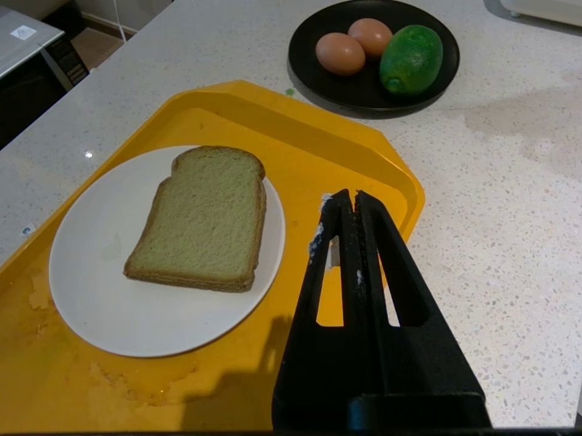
[INFO] the point at 175,263 depth value (metres): 0.336
[INFO] farther from camera (the point at 459,143 vs the point at 125,354): point at 459,143
[INFO] viewer distance to the point at 145,148 (metres): 0.431
[INFO] depth to the point at 265,110 (metres): 0.418
[INFO] depth at the point at 212,154 (metres): 0.379
